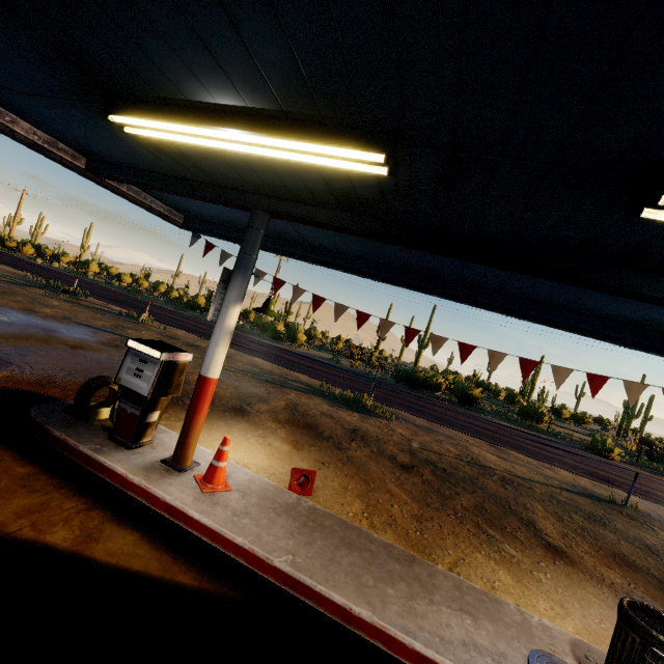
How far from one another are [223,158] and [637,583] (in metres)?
9.67

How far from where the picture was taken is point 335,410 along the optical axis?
36.8 ft

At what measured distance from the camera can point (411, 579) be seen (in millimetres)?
4023

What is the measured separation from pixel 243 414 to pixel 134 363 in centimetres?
370

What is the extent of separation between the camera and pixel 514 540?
618cm

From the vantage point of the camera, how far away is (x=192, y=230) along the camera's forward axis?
802 cm

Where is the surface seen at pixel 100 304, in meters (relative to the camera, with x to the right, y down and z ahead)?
(-13.06, -1.55, 18.70)

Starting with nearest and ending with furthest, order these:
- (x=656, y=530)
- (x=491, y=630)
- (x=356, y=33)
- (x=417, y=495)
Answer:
1. (x=356, y=33)
2. (x=491, y=630)
3. (x=417, y=495)
4. (x=656, y=530)

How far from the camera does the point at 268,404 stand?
31.6 feet

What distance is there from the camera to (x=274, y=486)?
202 inches

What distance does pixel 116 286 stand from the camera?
36.5 metres

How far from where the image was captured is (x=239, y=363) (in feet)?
45.8

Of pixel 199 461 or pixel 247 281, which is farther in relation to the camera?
pixel 199 461

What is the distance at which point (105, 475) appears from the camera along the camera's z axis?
171 inches

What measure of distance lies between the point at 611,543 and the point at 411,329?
663cm

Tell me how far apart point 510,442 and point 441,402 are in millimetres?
7927

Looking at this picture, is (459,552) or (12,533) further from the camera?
(459,552)

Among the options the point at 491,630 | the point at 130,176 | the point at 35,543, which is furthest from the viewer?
the point at 130,176

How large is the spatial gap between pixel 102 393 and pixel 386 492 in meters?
6.22

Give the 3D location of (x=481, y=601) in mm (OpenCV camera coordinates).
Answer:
(1826, 3279, 4043)

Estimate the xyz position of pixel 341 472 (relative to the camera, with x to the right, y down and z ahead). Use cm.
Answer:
(20, 287, 677)

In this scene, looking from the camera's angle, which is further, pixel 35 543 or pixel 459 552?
pixel 459 552

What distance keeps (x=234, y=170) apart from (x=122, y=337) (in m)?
10.8
